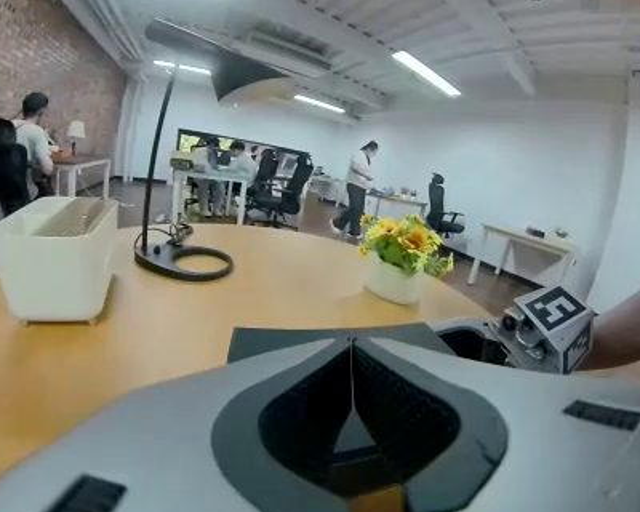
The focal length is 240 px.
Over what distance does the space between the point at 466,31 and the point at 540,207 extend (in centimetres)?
250.9

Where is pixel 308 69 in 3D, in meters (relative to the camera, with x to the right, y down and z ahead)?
(-0.306, -3.134, 3.380)

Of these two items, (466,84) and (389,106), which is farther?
(389,106)

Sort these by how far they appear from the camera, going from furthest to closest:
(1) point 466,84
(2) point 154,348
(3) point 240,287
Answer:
(1) point 466,84 → (3) point 240,287 → (2) point 154,348

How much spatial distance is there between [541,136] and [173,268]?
4053mm

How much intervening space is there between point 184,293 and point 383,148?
17.389 feet

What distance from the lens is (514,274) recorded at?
9.380 ft

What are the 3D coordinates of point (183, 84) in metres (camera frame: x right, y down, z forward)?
(-3.098, -3.502, 4.127)

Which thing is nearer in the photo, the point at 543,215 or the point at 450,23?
the point at 450,23

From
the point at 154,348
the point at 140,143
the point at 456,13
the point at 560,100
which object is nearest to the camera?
the point at 154,348

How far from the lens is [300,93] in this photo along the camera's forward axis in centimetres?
442.9

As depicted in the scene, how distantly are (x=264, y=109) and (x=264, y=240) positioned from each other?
17.622 ft

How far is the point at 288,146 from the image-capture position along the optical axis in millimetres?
5201

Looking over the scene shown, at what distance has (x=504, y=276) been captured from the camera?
2.951 meters

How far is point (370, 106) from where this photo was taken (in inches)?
188.11

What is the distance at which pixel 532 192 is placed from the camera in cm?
246.7

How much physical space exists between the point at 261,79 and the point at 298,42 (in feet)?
13.249

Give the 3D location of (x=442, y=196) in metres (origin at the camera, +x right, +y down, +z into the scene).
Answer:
(2.007, -0.951, 3.550)

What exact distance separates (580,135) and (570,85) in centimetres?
75.0

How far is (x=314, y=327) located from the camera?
16.06 inches

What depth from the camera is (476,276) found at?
2863 mm

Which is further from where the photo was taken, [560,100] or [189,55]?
[560,100]

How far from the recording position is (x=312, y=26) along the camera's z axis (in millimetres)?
2218
